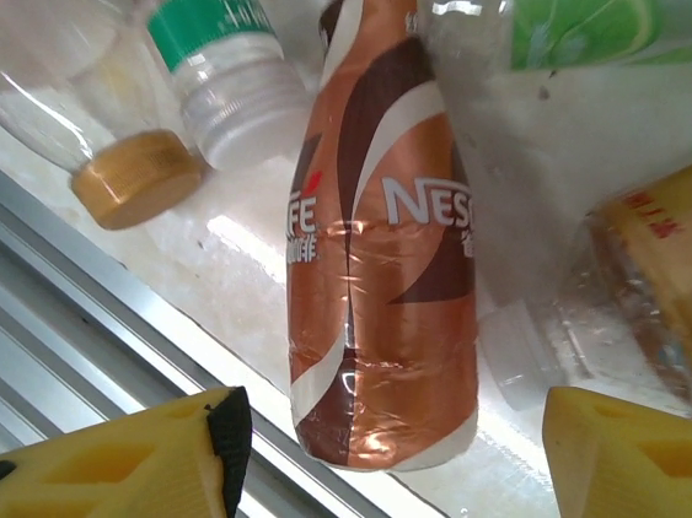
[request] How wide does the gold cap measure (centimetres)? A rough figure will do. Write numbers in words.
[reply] four centimetres
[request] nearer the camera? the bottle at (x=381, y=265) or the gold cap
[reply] the bottle
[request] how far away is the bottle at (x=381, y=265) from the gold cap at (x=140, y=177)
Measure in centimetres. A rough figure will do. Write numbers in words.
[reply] nine centimetres
